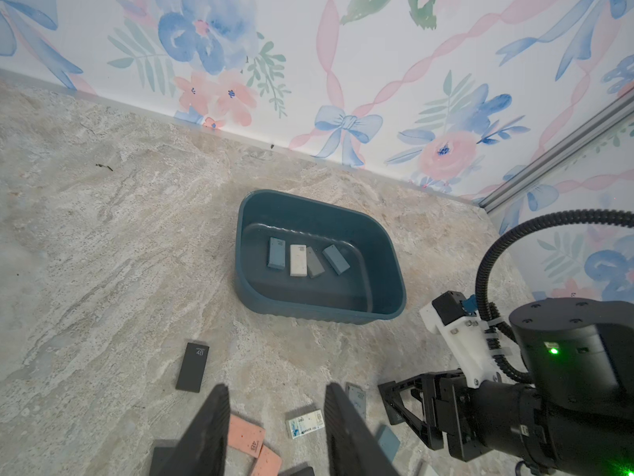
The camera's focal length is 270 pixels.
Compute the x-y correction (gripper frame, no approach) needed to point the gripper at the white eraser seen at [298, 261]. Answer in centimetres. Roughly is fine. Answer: Right: 3 centimeters and down: 12 centimeters.
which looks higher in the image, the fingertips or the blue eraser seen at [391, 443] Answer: The fingertips.
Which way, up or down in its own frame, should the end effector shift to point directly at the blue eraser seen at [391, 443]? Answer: Down.
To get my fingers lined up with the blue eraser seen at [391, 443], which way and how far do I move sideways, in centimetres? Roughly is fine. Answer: Right: 13 centimeters.
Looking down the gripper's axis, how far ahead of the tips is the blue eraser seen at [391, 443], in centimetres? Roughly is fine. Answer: 12 centimeters.
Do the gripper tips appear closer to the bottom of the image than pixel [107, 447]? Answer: No.
